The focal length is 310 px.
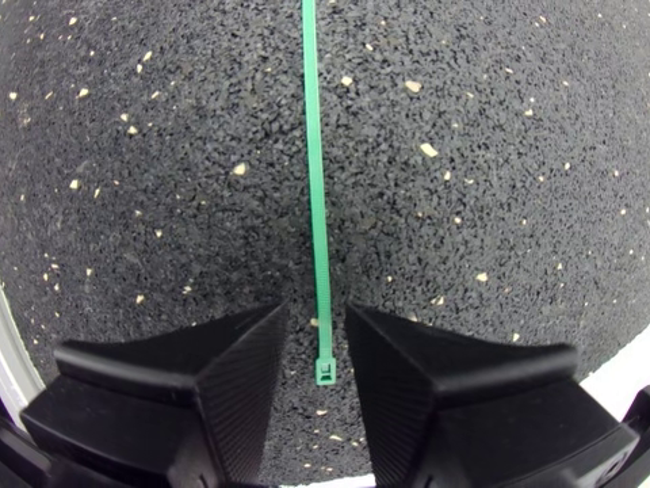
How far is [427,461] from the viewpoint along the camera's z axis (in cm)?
4.1

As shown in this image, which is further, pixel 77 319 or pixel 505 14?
pixel 77 319

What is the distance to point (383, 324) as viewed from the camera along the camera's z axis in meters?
0.077

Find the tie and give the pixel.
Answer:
[313, 178]

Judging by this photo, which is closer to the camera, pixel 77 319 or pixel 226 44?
pixel 226 44

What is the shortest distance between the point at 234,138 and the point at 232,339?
0.252 feet

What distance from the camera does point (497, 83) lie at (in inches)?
4.13

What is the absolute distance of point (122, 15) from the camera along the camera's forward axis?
92mm

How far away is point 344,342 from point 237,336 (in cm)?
7.0

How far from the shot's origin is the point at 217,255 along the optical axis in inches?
4.56

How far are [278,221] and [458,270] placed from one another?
76 millimetres

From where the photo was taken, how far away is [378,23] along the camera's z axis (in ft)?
0.326

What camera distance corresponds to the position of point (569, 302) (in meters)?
0.127

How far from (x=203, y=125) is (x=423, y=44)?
0.309 feet

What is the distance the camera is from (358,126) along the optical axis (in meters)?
0.108

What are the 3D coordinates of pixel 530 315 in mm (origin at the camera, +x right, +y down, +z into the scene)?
(102, 37, 126)

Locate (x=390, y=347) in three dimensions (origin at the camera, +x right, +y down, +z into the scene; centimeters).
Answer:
(1.4, 2.3, 6.3)
